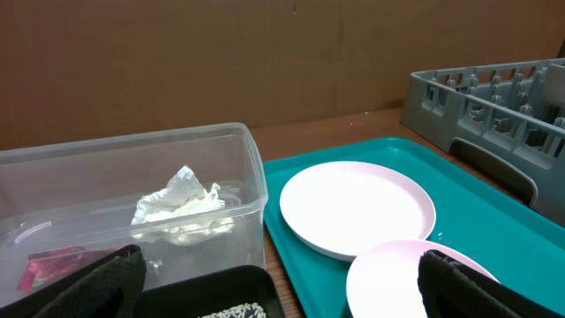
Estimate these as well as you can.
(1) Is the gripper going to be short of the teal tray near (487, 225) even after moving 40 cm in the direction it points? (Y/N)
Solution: N
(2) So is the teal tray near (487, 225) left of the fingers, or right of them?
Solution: right
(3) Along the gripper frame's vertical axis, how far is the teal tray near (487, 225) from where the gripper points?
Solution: down 14.5 cm
